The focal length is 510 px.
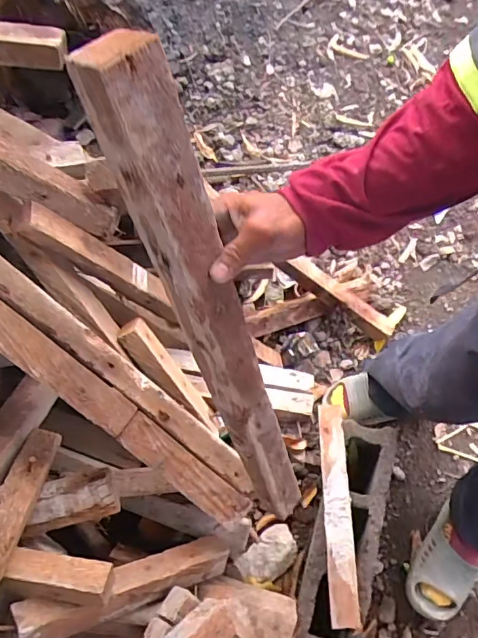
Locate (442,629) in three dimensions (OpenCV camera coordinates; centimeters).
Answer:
(40.2, 61.4, 100.4)

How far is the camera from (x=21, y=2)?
1431mm

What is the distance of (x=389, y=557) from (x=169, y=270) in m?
0.894

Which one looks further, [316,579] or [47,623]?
[316,579]

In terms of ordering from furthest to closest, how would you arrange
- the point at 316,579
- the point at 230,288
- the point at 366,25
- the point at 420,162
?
the point at 366,25 → the point at 316,579 → the point at 230,288 → the point at 420,162

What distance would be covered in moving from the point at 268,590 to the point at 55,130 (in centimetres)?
148.4

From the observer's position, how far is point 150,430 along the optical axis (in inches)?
28.63

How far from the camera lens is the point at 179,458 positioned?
2.457 ft

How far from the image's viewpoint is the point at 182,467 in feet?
2.463

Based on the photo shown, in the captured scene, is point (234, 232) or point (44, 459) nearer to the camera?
point (234, 232)

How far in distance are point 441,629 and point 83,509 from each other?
2.482ft

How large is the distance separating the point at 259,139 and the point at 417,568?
1237 mm

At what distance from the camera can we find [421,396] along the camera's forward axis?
71.0cm

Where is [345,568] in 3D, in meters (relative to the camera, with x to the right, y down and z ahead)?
(0.169, 0.396, 0.804)

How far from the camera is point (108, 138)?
1.145 feet

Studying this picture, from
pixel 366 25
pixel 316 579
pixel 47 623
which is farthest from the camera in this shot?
pixel 366 25

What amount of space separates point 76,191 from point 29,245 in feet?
0.337

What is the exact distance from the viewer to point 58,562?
65.0 cm

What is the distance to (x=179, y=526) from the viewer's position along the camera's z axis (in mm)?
874

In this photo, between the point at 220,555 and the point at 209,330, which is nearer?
the point at 209,330

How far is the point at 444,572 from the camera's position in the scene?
0.988 m

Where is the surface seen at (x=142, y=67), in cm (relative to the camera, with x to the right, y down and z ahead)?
(-6.2, -16.1, 32.4)

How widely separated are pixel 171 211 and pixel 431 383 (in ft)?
1.536
